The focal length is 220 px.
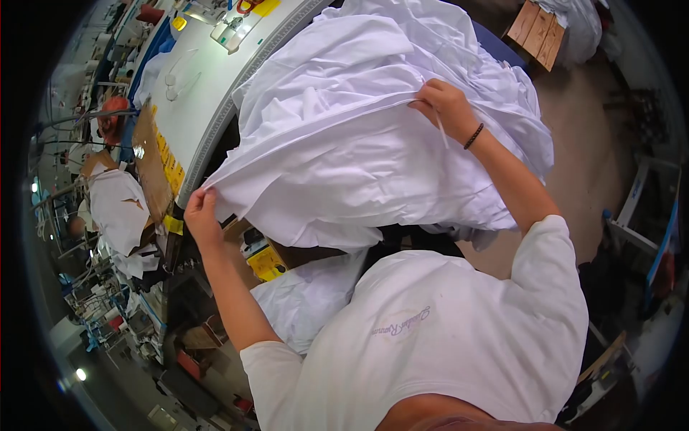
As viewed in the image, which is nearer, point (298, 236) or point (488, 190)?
point (488, 190)

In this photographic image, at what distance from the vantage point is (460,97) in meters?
0.260

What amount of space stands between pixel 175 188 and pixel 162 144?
18.0 cm

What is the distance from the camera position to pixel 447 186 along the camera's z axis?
0.381 meters

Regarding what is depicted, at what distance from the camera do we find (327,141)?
0.320 m

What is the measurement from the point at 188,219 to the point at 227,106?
34.0cm

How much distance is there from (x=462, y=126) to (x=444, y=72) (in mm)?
171

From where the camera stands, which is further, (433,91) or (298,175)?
(298,175)

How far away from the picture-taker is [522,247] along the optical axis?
0.802 ft

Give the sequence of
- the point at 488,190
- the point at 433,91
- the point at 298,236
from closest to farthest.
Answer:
the point at 433,91, the point at 488,190, the point at 298,236

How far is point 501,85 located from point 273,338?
637 millimetres

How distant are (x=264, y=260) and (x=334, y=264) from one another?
29.6cm

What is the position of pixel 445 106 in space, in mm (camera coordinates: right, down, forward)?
(117, -147, 262)

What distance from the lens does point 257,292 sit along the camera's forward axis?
0.858 m

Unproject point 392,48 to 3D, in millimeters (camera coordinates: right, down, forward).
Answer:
(58, -302, 320)

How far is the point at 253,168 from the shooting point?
0.997 ft

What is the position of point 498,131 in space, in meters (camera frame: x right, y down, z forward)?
(0.260, -0.155, 0.335)

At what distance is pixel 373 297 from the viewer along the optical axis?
11.65 inches

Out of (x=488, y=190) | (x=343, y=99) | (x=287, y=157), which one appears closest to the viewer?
(x=287, y=157)

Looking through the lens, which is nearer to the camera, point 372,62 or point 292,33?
point 372,62

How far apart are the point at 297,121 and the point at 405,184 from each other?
0.214 m

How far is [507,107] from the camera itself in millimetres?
322

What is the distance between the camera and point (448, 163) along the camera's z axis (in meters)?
0.366
